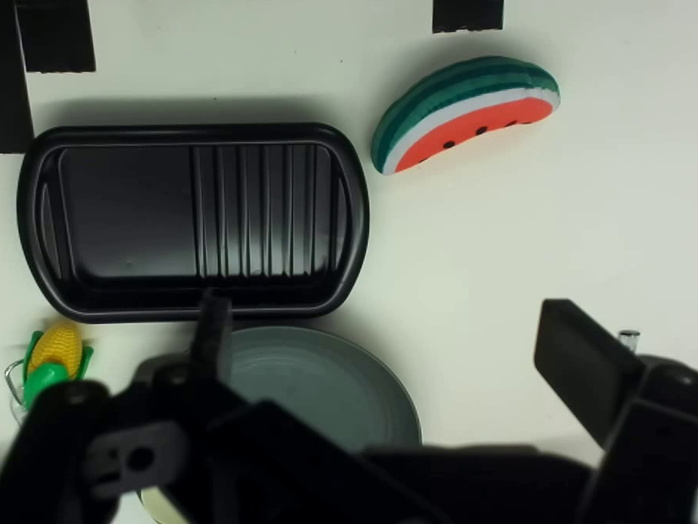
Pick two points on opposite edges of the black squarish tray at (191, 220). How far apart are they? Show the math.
Real size ≈ 25.8 cm
Edge pixels: (18, 226), (369, 220)
Size in the image = sqrt((369 - 18)^2 + (226 - 220)^2) = 351 px
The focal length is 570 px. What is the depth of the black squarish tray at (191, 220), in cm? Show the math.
Distance from the camera = focal length * real size / size in the image = 570 * 25.8 / 351 = 41.9 cm
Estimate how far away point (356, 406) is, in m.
0.511
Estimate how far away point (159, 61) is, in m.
0.405
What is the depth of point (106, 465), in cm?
10.8
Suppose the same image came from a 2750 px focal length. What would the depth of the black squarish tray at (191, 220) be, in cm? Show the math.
Distance from the camera = focal length * real size / size in the image = 2750 * 25.8 / 351 = 202.1 cm
